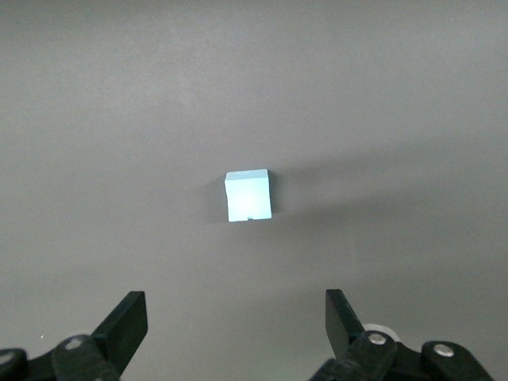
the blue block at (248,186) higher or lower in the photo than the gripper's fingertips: Higher.
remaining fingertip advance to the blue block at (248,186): 26.0 centimeters.
